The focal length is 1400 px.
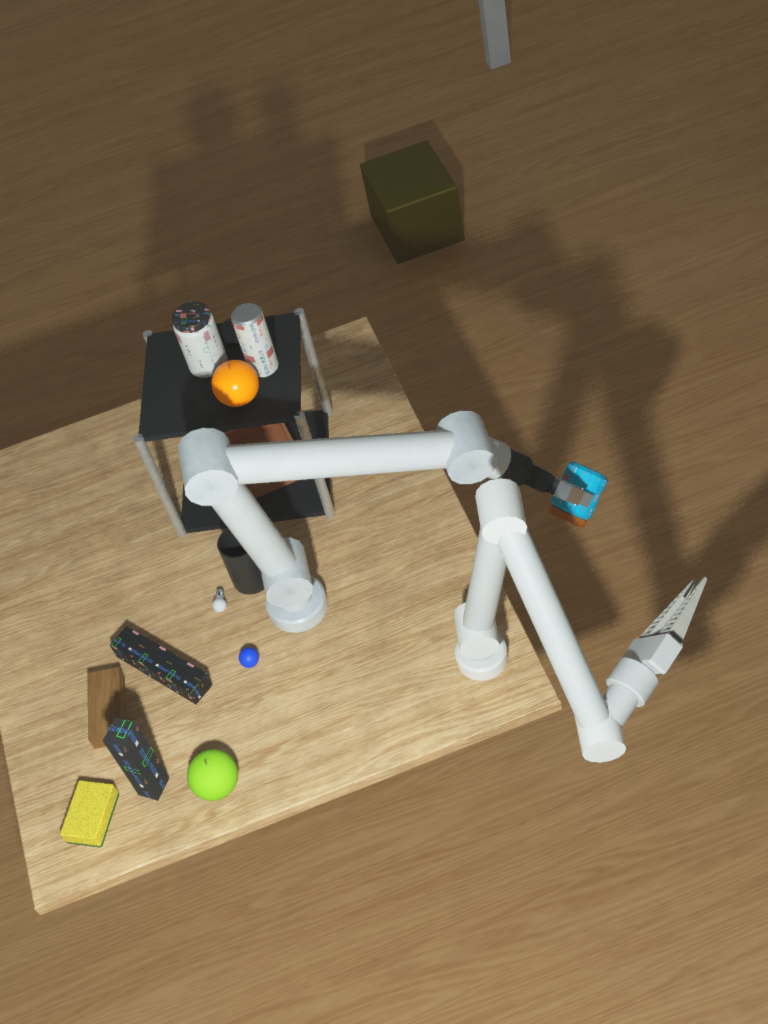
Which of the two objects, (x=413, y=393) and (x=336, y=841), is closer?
(x=336, y=841)

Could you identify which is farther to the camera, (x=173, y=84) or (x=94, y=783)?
(x=173, y=84)

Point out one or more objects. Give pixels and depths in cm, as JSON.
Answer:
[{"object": "box", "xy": [136, 758], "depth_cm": 216.1}, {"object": "ball", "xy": [248, 657], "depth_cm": 236.2}]

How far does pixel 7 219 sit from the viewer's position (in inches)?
178.39

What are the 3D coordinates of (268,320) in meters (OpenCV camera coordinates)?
(-0.206, -0.341, 2.498)

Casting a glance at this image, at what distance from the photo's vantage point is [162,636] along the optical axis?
2.456 m

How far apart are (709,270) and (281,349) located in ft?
6.043

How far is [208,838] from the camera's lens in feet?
7.235

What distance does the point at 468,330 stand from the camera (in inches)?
153.38

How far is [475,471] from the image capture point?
2216mm

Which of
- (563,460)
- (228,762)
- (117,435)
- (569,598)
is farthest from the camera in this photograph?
(563,460)

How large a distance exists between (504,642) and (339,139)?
2.644 m

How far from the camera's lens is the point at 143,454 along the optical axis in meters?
2.395

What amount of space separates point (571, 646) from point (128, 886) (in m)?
1.436

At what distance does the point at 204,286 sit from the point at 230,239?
207 mm

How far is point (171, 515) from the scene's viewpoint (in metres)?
2.531

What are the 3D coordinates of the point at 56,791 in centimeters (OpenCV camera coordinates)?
(-53.8, 45.9, 230.1)

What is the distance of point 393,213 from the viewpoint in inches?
155.73
